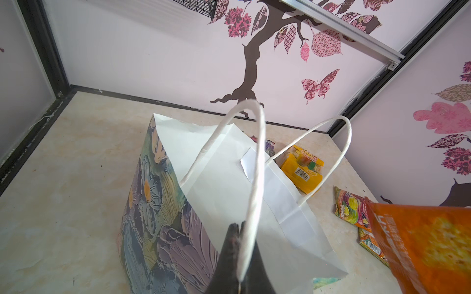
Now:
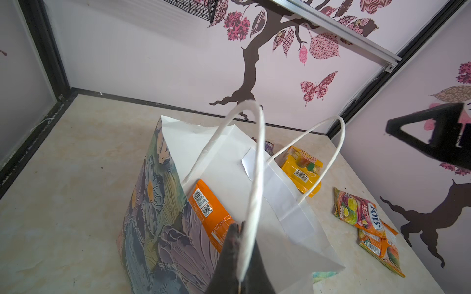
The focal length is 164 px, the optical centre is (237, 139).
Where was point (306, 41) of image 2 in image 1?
[307, 38]
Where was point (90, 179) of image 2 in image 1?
[90, 178]
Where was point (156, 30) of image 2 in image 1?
[156, 27]
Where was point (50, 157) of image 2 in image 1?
[49, 155]
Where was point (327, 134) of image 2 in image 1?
[328, 132]
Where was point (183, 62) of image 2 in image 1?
[183, 59]
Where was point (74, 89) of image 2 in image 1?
[73, 86]
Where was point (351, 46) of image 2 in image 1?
[353, 43]
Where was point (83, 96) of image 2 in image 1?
[82, 93]
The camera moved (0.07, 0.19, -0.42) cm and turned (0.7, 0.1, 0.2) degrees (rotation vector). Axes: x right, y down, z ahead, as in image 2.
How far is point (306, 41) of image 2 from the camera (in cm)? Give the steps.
In image 1: (307, 38)
Lens distortion: small, but non-square pixels can throw off triangulation
Depth ≈ 60.6 cm
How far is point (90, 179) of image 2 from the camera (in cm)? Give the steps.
In image 1: (90, 178)
Lens distortion: small
With the camera's turn undone = (90, 178) rotated by (-0.7, -0.1, -0.2) degrees = (89, 181)
Disparity in y = 181 − 179 = 2 px, too small to triangulate
Depth ≈ 36.2 cm
